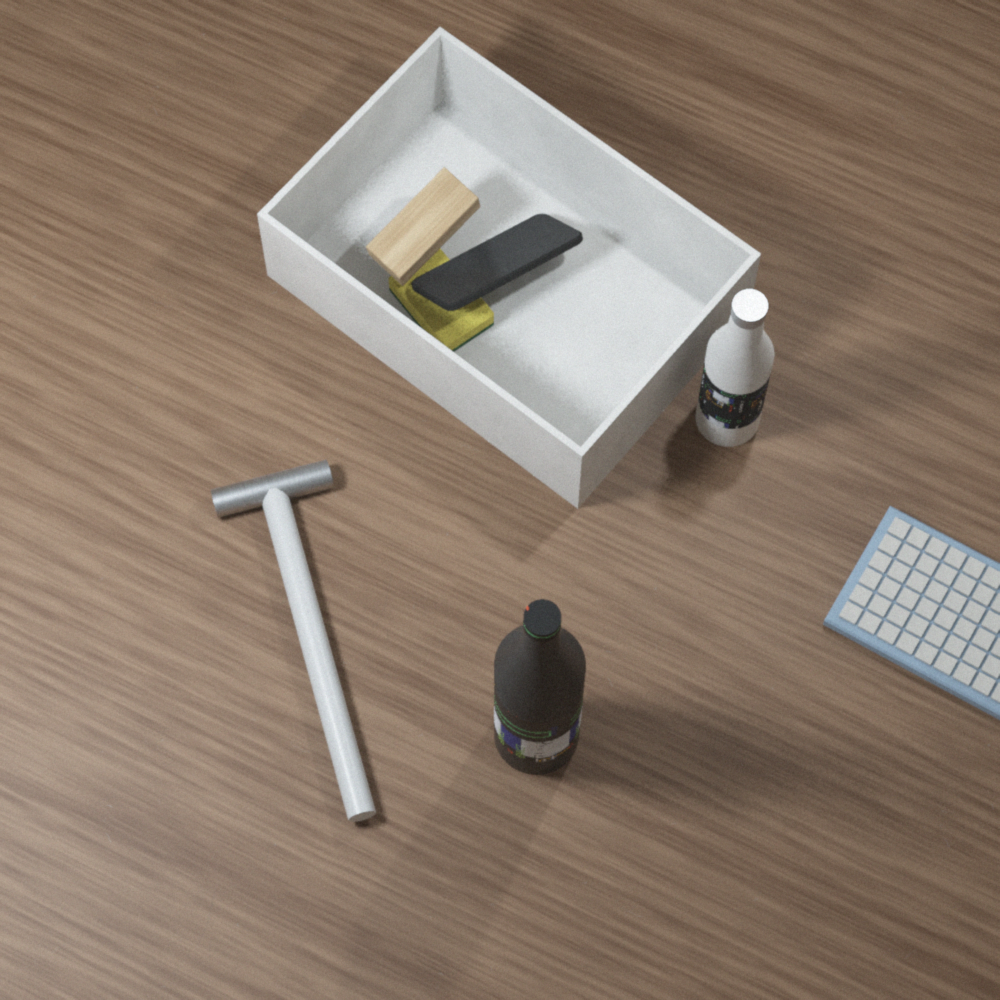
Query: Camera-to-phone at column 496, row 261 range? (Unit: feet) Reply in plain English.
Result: That's 8.1 feet.
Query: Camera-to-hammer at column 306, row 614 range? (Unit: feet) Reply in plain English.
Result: That's 7.7 feet.
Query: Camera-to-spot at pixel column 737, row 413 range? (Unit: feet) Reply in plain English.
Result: That's 7.8 feet.
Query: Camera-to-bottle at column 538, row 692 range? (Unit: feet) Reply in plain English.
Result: That's 7.0 feet.
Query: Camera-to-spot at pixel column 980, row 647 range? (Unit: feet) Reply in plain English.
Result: That's 7.7 feet.
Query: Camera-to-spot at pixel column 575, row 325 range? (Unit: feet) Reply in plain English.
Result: That's 8.2 feet.
